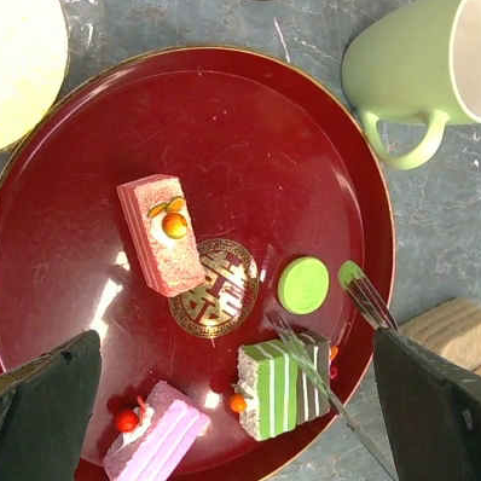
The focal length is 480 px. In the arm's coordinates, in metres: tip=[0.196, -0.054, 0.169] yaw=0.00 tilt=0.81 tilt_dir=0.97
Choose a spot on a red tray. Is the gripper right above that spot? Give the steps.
Red tray: pixel (278, 172)
Going straight down, the gripper lands at: (100, 262)
Offset right in the picture ≈ 0.128 m
Offset up in the picture ≈ 0.052 m
Picture right, in the arm's axes = (cos(yaw), sin(yaw)) = (cos(0.00), sin(0.00)) = (1.000, 0.000)
Picture up, in the arm's axes = (-sin(yaw), cos(yaw)) = (0.000, 1.000)
Move = offset right × picture right + offset up × picture up = 0.128 × (1.000, 0.000) + 0.052 × (0.000, 1.000) = (0.128, 0.052) m
Target = tip + move = (0.196, -0.054) + (0.128, 0.052) = (0.324, -0.002) m
Length of the move = √(0.128² + 0.052²) = 0.138 m
Lined up (within 0.02 m)? 0.138 ≥ 0.02, so no
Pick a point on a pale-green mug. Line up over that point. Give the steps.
Pale-green mug: pixel (445, 61)
Going straight down, the gripper lands at: (100, 262)
Offset right in the picture ≈ 0.173 m
Offset up in the picture ≈ 0.113 m
Picture right, in the arm's axes = (cos(yaw), sin(yaw)) = (cos(0.00), sin(0.00)) = (1.000, 0.000)
Picture up, in the arm's axes = (-sin(yaw), cos(yaw)) = (0.000, 1.000)
Move = offset right × picture right + offset up × picture up = 0.173 × (1.000, 0.000) + 0.113 × (0.000, 1.000) = (0.173, 0.113) m
Target = tip + move = (0.196, -0.054) + (0.173, 0.113) = (0.369, 0.059) m
Length of the move = √(0.173² + 0.113²) = 0.207 m
Lined up already (within 0.02 m)? 0.207 ≥ 0.02, so no
